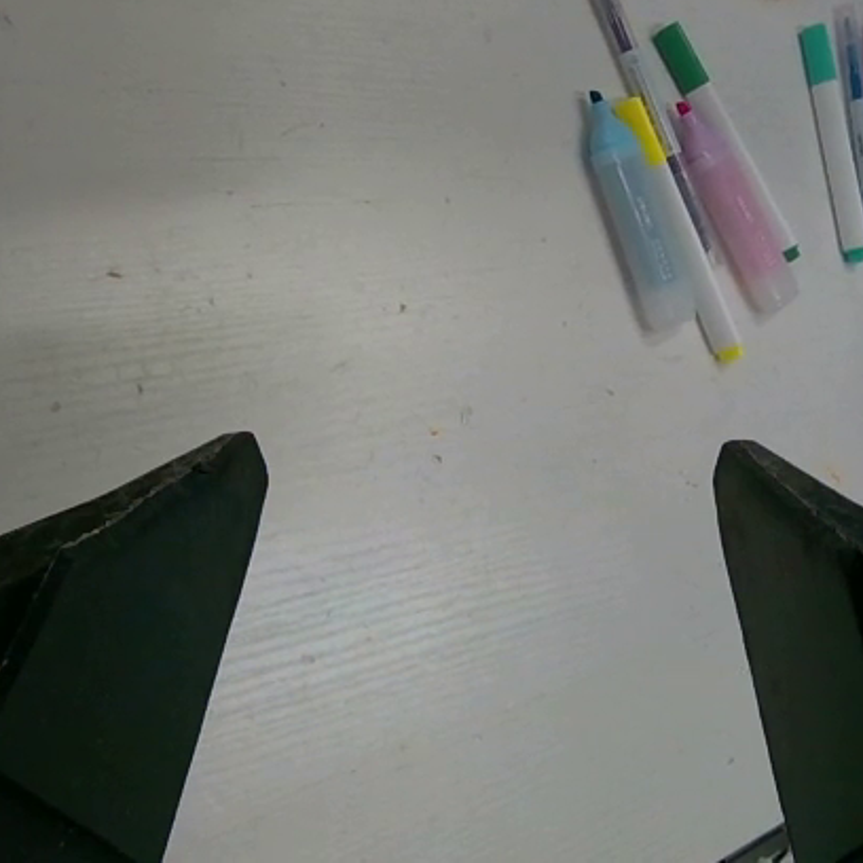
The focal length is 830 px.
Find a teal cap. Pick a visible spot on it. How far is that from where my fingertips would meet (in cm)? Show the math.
Where the fingertips would meet: at (485, 456), depth ~ 14.9 cm
Teal cap: at (815, 39), depth ~ 42.0 cm
Ahead = object depth - fingertip depth = 42.0 - 14.9 = 27.1 cm
Right of the fingertips ~ 15.8 cm
Down from the fingertips ~ -18.2 cm
Straight-line distance = sqrt(ahead**2 + right**2 + down**2) = sqrt(27.1**2 + 15.8**2 + (-18.2)**2) = 36.3 cm
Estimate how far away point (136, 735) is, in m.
0.105
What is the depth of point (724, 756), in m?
0.350
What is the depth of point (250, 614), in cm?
26.2
